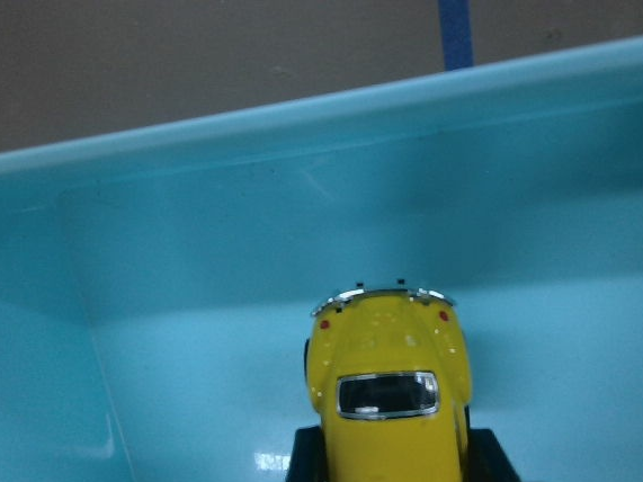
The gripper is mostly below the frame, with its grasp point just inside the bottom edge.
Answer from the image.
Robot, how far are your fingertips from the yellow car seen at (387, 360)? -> 1.4 in.
